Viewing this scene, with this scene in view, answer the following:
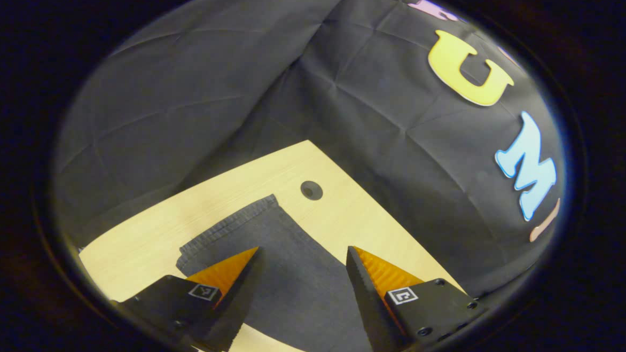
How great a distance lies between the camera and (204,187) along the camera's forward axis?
29.9cm

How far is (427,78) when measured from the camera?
379 mm

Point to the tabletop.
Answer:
[139,247]

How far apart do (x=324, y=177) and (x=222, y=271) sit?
1.318 ft

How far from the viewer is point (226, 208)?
0.960 ft

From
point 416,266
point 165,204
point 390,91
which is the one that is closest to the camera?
point 165,204

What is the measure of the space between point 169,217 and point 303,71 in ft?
3.122

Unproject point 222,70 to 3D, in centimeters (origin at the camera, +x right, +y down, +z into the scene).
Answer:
(-38.9, -53.5, 52.7)

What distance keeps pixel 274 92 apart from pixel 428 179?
0.991 meters

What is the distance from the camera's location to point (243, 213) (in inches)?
11.67

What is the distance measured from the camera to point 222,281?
0.248 feet

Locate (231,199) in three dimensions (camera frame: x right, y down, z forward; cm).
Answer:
(-16.3, 5.3, 31.0)

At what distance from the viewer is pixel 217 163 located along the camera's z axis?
3.320ft

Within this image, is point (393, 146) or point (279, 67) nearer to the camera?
point (393, 146)

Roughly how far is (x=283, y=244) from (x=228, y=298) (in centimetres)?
23.5

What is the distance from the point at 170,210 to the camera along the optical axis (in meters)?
0.231

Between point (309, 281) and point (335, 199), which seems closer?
point (309, 281)

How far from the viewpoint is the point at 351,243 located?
0.345 meters
